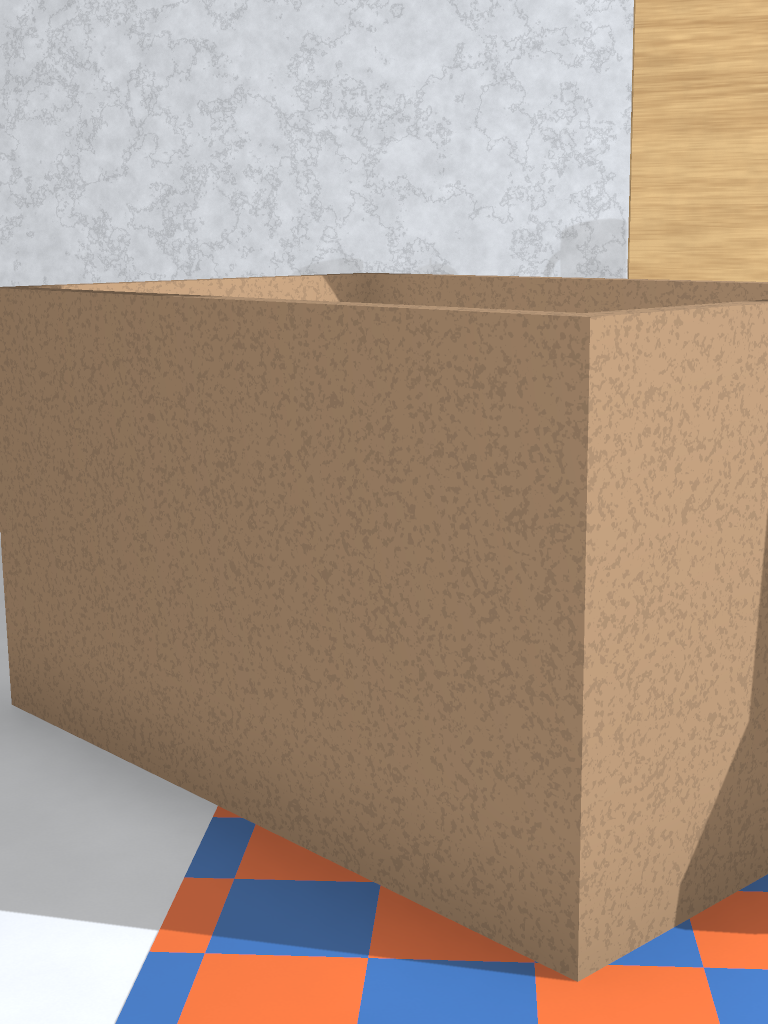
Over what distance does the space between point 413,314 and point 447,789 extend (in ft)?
0.43

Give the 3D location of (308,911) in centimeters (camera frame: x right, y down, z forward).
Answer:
(-2.2, 11.4, 39.9)

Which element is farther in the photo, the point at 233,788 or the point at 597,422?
the point at 233,788

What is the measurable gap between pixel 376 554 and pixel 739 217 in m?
1.53

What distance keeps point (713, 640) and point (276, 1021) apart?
5.98 inches

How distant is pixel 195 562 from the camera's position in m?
0.46

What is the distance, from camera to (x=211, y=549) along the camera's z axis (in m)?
0.46

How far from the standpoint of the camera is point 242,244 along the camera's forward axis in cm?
386.2

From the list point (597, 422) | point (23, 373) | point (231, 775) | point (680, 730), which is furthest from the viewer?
point (23, 373)

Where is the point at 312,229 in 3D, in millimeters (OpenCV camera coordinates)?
(-193, -764, 3785)

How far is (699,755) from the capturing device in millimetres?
385

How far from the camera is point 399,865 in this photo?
1.335 feet

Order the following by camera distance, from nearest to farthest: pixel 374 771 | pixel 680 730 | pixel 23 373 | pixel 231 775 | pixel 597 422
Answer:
pixel 597 422
pixel 680 730
pixel 374 771
pixel 231 775
pixel 23 373

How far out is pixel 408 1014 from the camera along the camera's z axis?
34.7cm

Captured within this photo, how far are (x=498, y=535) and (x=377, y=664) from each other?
0.213ft

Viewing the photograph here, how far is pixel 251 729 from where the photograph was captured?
1.485ft

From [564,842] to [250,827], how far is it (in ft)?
0.44

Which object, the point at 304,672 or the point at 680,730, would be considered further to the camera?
the point at 304,672

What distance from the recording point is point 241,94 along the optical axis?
3.78 m

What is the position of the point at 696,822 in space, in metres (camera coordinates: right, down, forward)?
(0.087, 0.086, 0.389)

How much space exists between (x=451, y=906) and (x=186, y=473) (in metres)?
0.16

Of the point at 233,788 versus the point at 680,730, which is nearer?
the point at 680,730

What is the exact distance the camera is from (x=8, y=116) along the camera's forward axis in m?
4.03
